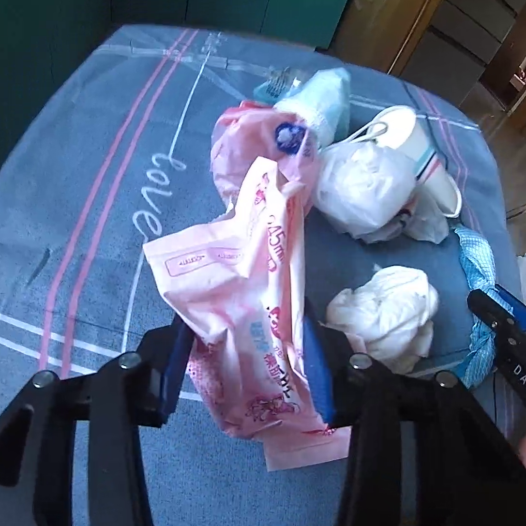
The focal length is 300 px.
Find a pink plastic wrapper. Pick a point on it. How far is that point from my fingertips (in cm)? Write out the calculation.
Where the fingertips would meet: pixel (242, 309), depth ≈ 13.1 cm
Pink plastic wrapper: pixel (251, 130), depth ≈ 15.3 cm
Ahead = object depth - fingertip depth = 15.3 - 13.1 = 2.2 cm
Right of the fingertips ≈ 0.4 cm
Down from the fingertips ≈ -8.8 cm
Straight-line distance = √(ahead² + right² + down²) = √(2.2² + 0.4² + (-8.8)²) = 9.1 cm
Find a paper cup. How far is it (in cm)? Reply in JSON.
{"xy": [404, 135], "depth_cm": 18.8}
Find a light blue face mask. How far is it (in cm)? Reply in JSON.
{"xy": [321, 100], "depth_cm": 19.4}
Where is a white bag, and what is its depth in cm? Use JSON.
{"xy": [388, 314], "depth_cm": 13.3}
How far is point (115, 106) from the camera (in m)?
0.230
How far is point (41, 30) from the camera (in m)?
0.637
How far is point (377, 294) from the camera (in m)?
0.144
